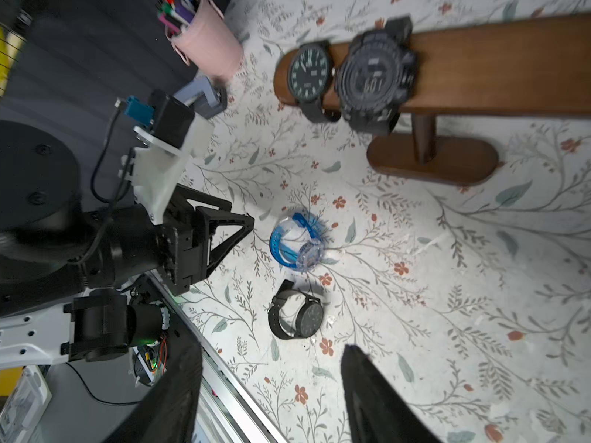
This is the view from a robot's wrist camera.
Need the closer of the analogue watch at (x=308, y=73) and the digital watch at (x=376, y=78) to the camera. Answer in JSON.
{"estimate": "digital watch"}

How far from the camera would you say the stand at (x=525, y=61) is (m)? A rough figure will do. Answer in JSON.
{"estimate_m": 0.15}

What's the distance from my viewpoint to pixel (x=54, y=45) (m)? A rough figure will do. Answer in JSON.
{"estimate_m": 0.41}

Determine whether pixel (x=337, y=204) is located at a distance greater than 0.6 metres from the camera. Answer in JSON.
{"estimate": false}

Need depth of pixel (x=478, y=134) from the camera. I need it in m. A rough figure will do. Answer in JSON.
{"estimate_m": 0.29}

Say whether pixel (x=96, y=71) sits closer to the lens than pixel (x=308, y=127) does. Answer in JSON.
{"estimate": false}

